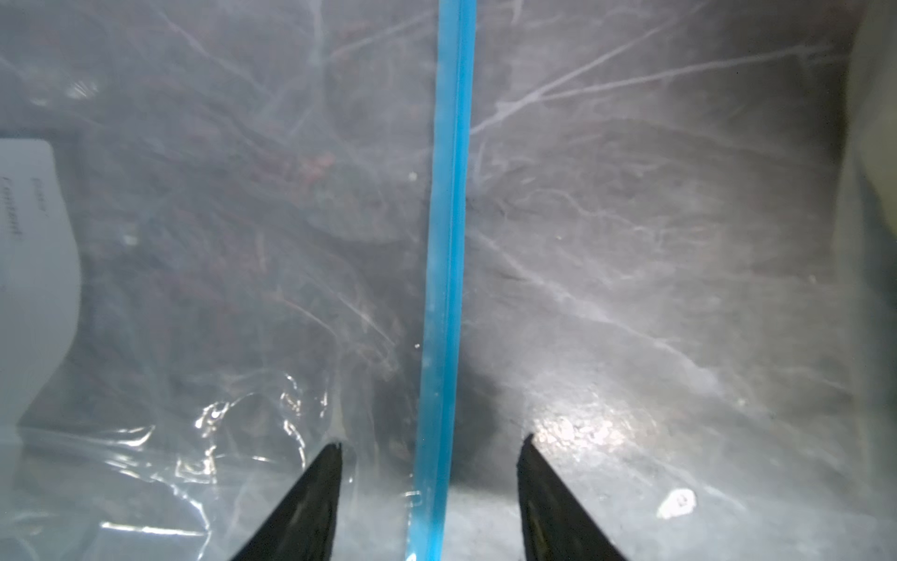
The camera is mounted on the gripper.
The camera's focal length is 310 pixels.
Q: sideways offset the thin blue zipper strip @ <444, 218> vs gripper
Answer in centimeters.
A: 0.3 centimeters right
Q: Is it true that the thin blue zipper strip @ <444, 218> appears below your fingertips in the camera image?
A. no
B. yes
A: A
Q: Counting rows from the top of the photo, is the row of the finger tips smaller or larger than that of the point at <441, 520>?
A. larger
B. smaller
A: B
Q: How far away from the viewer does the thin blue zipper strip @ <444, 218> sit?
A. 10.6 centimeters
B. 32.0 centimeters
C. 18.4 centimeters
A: A
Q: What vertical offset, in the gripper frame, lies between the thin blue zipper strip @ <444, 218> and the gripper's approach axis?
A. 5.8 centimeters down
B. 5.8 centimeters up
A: B
